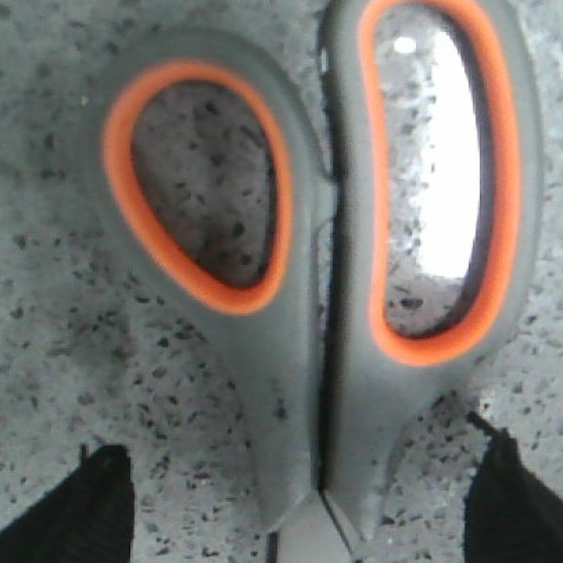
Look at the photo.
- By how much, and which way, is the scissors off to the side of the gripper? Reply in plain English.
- Around 0.5cm to the right.
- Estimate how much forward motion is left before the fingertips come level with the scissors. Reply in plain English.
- Approximately 1.6cm.
